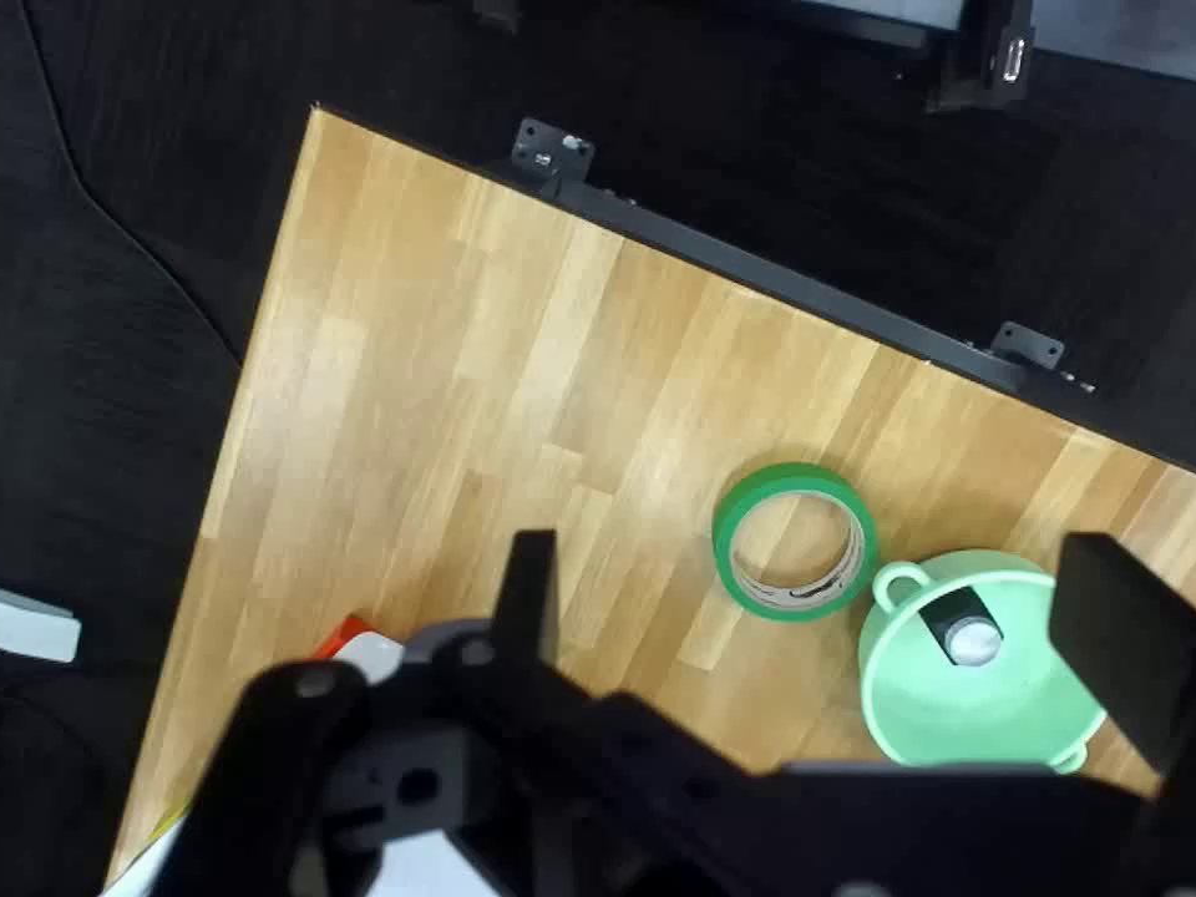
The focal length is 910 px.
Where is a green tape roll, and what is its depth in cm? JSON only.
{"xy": [816, 599], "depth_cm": 57.9}
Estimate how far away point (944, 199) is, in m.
1.26
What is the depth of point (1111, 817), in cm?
8.9
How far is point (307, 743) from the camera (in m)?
0.10
